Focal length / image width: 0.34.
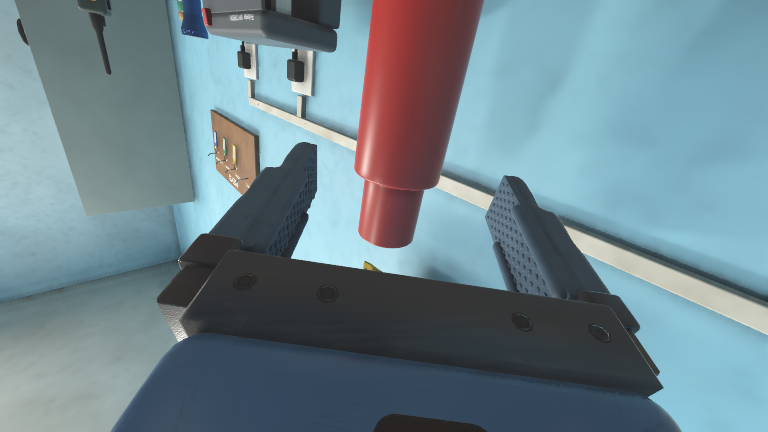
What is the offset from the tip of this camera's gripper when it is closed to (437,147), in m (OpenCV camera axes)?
(0.028, -0.034, 0.062)

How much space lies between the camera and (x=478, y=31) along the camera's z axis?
0.33 meters

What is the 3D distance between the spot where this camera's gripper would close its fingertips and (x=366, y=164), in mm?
79

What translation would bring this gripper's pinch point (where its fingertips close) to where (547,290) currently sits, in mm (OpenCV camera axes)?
(43, 43, -56)

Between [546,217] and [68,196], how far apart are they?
297.5 centimetres

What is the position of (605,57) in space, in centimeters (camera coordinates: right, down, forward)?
(19.5, -14.0, 25.1)

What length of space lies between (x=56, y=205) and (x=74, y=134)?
123.7 cm

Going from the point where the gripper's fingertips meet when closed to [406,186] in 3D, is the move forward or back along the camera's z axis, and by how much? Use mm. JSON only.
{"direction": "forward", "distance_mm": 67}

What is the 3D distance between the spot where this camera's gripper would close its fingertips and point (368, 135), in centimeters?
7.9

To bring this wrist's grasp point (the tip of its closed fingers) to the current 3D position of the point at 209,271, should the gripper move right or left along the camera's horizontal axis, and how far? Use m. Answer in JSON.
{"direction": "left", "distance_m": 0.057}

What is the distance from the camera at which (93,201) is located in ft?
4.49

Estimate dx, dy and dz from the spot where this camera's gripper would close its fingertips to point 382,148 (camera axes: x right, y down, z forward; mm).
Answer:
(-13, -32, 58)

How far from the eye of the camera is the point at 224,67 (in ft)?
3.03

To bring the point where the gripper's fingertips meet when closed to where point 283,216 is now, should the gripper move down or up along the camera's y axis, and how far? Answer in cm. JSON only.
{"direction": "down", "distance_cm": 1.8}

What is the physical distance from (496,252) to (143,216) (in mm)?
3024

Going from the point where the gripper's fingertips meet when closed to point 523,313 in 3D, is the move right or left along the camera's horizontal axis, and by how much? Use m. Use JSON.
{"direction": "right", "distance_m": 0.020}

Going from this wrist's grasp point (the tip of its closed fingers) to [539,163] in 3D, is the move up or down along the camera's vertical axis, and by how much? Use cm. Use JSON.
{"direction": "up", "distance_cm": 3.9}

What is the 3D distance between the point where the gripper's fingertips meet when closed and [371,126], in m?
0.08

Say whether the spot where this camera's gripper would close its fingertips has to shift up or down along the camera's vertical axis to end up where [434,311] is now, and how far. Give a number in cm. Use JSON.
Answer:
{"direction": "down", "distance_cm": 3.8}

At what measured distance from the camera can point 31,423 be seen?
1430 mm
